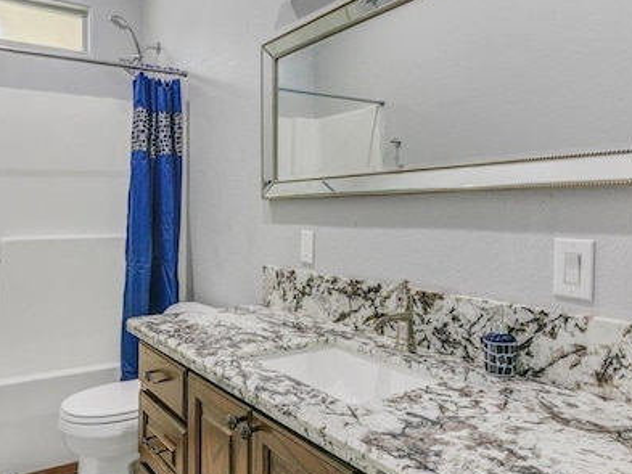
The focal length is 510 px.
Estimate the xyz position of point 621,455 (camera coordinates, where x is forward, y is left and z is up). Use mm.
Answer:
(808, -447, -322)

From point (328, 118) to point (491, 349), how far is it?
0.92 metres

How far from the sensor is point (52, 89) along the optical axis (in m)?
2.93

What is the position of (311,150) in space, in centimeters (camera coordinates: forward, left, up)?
(180, 2, 31)

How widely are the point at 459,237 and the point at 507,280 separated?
16 cm

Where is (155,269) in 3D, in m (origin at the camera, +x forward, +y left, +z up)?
(2.56, 0.84, -0.17)

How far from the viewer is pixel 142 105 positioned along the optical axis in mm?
2475

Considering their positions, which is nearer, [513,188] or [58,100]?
[513,188]

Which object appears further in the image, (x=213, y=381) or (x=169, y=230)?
(x=169, y=230)

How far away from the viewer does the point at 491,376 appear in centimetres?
115

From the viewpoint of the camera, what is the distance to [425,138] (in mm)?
1398

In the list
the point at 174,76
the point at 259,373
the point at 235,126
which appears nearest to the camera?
the point at 259,373

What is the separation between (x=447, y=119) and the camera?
52.8 inches

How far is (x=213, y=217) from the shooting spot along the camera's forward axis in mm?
2460

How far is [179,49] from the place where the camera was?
8.89 feet

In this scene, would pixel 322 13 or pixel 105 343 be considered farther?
pixel 105 343

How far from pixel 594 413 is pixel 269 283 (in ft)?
4.05

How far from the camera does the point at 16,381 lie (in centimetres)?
231

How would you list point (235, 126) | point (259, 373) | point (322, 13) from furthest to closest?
point (235, 126) → point (322, 13) → point (259, 373)

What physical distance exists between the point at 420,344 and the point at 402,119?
623 millimetres

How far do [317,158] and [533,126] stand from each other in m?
0.77

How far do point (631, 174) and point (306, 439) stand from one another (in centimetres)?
77

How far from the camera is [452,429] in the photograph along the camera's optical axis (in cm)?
89
